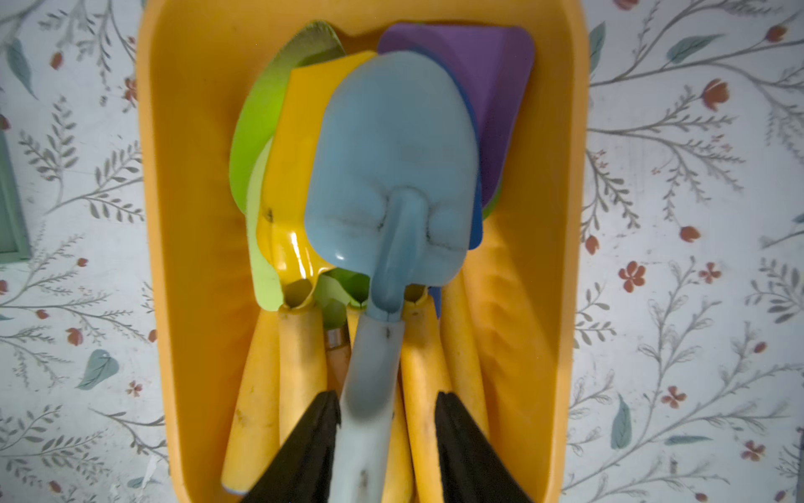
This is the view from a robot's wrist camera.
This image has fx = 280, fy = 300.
Vertically, in the gripper's view, how far is the storage box at 187,182 from the jaws' center line? Answer in cm.
up 5.6
The storage box at 187,182, left or right of the fingertips, and how much? Answer in cm.
left 9.0
tool tip to the blue shovel at 393,156, in tool frame
Answer in cm.
right 0.0 / up 6.8 / forward 5.0
How far forward of the tool tip is the storage box at 187,182, along the tool axis? Answer in cm. Number only.
5.9
